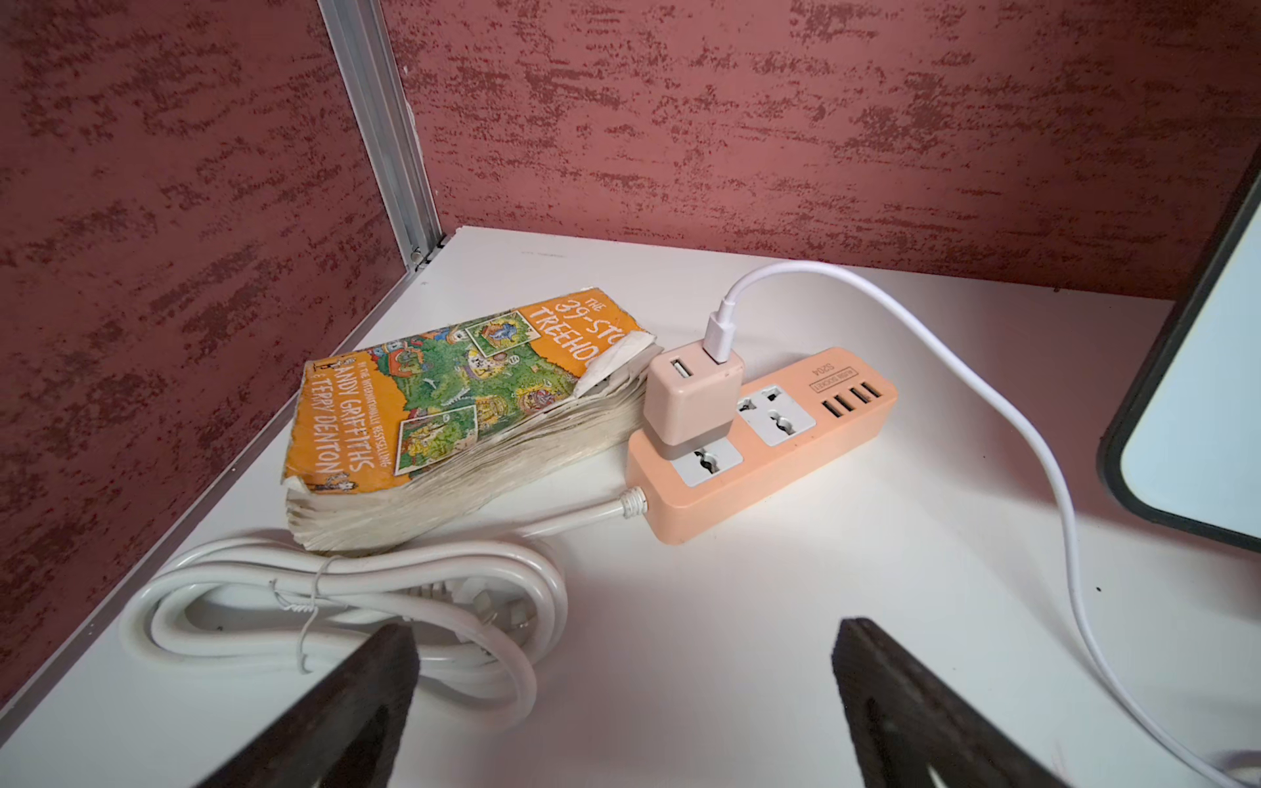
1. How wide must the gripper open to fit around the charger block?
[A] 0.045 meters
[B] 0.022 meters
[A] 0.045 meters
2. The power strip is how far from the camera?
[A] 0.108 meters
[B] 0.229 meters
[B] 0.229 meters
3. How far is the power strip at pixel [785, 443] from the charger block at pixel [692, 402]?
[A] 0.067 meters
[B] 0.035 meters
[A] 0.067 meters
